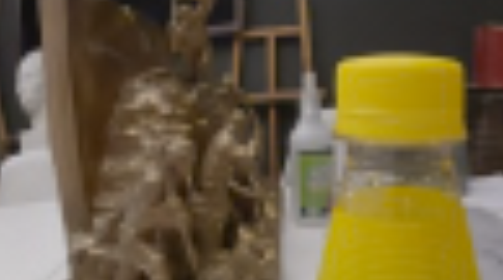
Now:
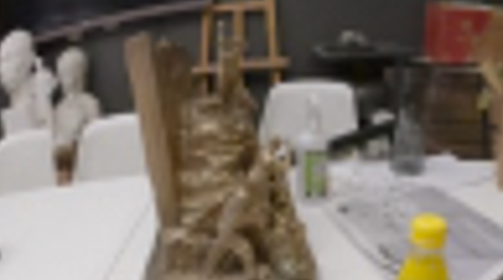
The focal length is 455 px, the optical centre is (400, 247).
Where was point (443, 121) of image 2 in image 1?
[496, 158]
